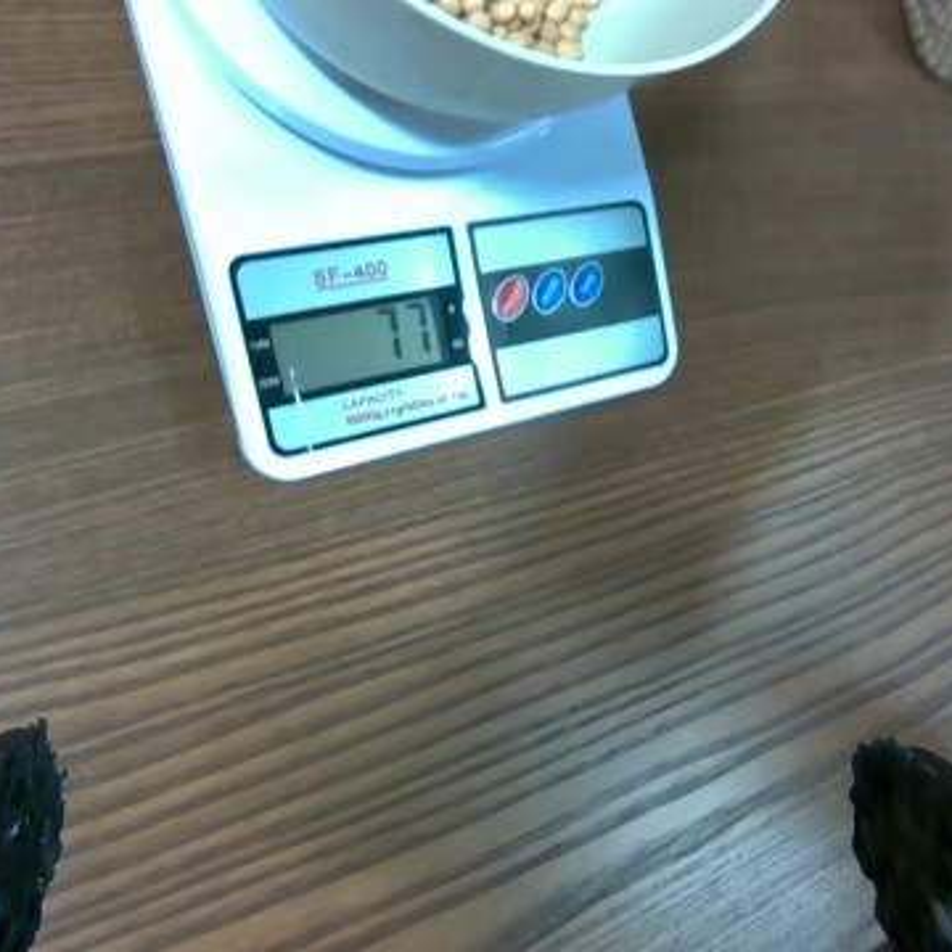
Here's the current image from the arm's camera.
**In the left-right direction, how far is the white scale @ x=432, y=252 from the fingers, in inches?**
0.5 in left, approximately.

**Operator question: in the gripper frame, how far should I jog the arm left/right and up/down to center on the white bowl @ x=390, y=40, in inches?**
Shift 0.7 in left and 3.0 in up.

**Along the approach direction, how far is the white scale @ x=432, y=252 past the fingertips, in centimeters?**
That'd be 18.6 cm.

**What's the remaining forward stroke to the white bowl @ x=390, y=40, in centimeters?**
I'd say 13.6 cm.

